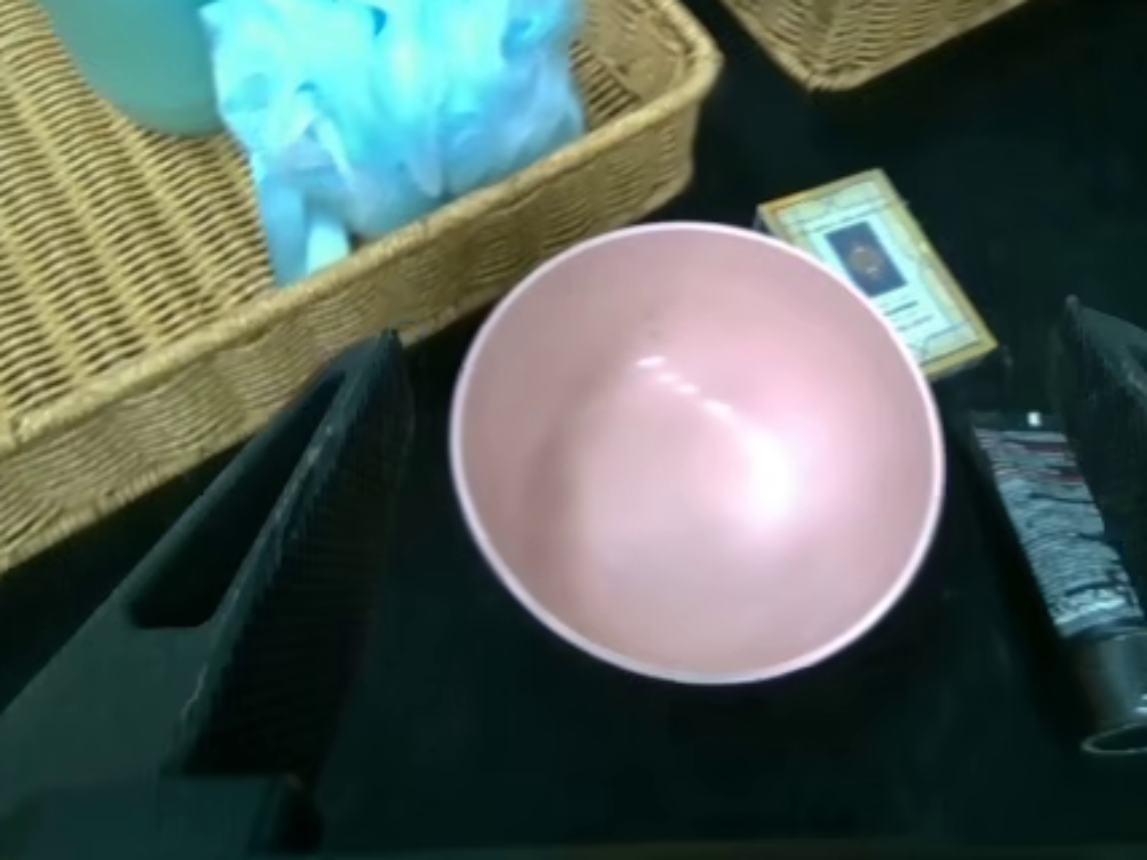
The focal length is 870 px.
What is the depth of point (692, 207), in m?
0.383
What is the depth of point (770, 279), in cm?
30.1
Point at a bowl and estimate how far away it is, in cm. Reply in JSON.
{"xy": [698, 454], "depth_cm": 32.2}
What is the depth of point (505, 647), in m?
0.294
